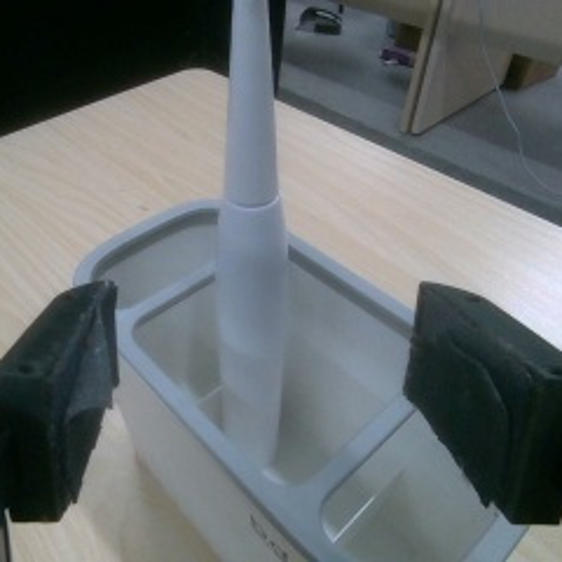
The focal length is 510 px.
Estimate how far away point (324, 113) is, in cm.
168.3
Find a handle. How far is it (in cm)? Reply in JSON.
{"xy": [251, 258], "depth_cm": 14.8}
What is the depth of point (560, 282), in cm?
32.1
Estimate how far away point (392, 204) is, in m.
0.380
